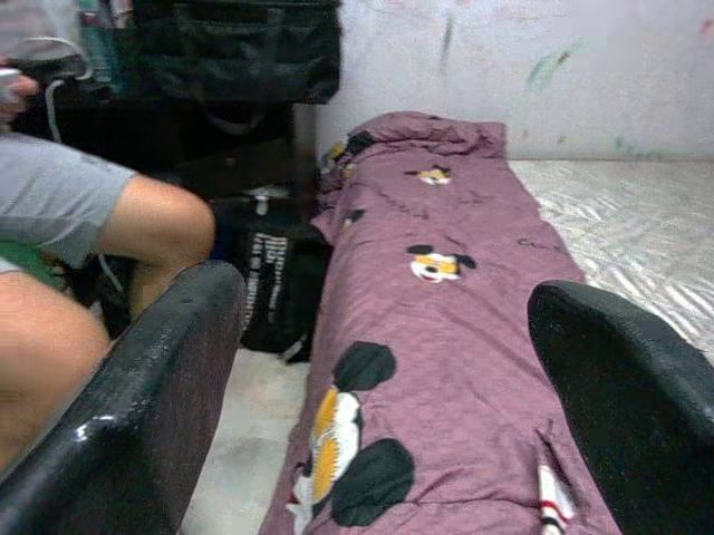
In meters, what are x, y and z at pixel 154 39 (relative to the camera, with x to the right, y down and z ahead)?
(-0.427, -0.478, 0.940)

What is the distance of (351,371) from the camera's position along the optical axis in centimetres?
59.2

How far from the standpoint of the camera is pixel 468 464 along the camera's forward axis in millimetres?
444

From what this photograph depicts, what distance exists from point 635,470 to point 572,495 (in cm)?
39.2

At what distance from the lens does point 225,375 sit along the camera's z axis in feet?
0.307

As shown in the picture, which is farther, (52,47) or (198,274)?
(52,47)

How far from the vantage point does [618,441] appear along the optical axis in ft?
0.237

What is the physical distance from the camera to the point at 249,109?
99.1 cm

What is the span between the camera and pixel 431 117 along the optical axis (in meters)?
1.345

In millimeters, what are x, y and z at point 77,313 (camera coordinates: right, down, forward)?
(-339, 54, 544)

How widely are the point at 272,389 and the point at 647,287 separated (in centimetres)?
81.4

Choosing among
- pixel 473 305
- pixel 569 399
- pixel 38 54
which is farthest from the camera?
pixel 38 54

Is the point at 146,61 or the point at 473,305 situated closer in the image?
the point at 473,305

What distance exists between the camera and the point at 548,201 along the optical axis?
3.724 feet

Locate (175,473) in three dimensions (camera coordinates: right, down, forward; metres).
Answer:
(-0.028, 0.031, 0.068)

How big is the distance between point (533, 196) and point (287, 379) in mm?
766

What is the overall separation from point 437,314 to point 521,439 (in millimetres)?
249

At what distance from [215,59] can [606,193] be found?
3.299 ft

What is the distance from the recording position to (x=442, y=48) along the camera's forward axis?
129.1cm

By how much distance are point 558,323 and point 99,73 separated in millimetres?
1274

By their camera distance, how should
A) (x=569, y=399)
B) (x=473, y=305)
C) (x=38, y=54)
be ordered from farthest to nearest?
(x=38, y=54)
(x=473, y=305)
(x=569, y=399)

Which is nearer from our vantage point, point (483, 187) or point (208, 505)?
point (208, 505)

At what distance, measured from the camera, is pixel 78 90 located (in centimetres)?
105.4
